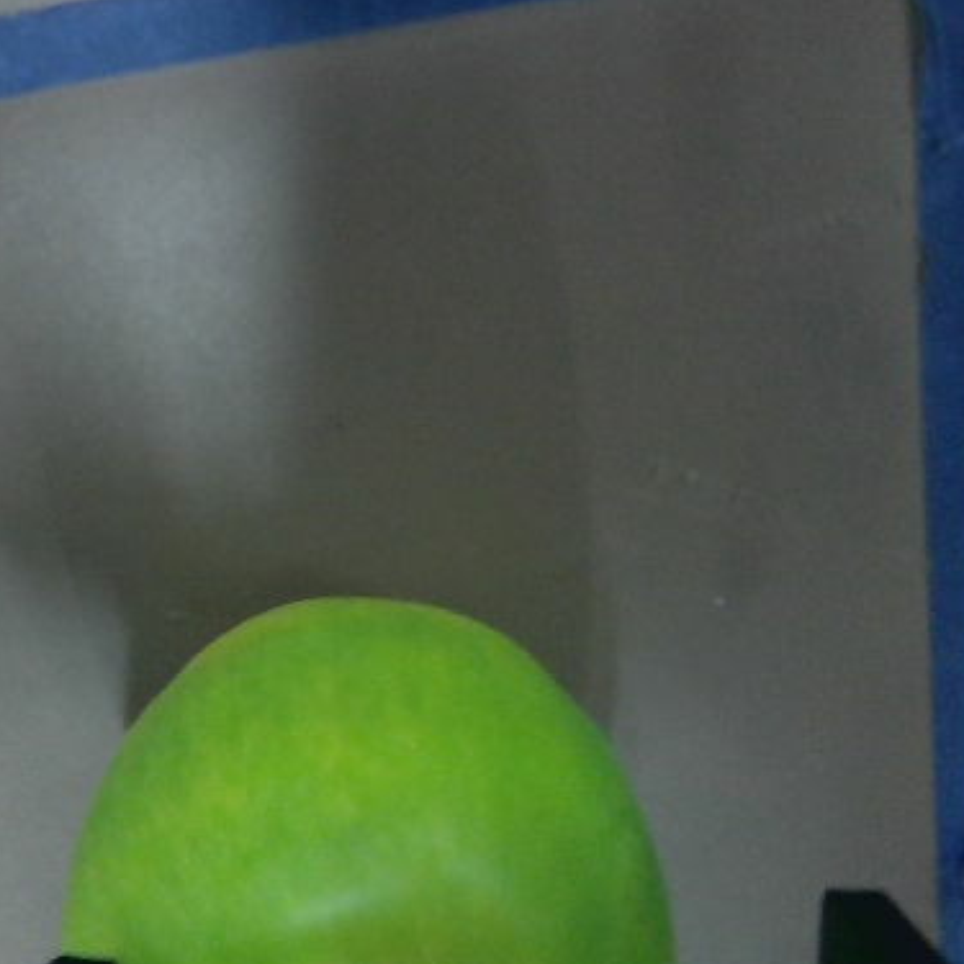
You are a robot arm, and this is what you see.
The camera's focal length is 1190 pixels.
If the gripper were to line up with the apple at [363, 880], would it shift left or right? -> Should be left.
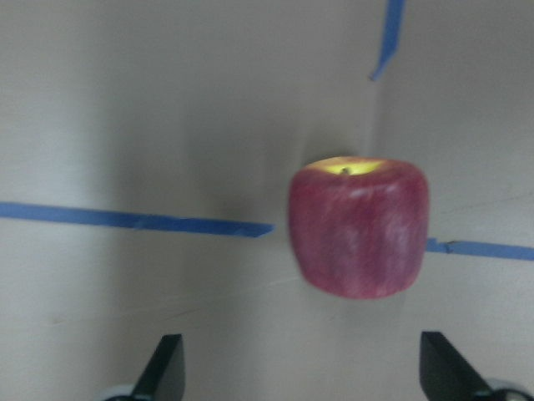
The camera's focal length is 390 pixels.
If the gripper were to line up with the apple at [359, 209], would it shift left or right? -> Should be right.
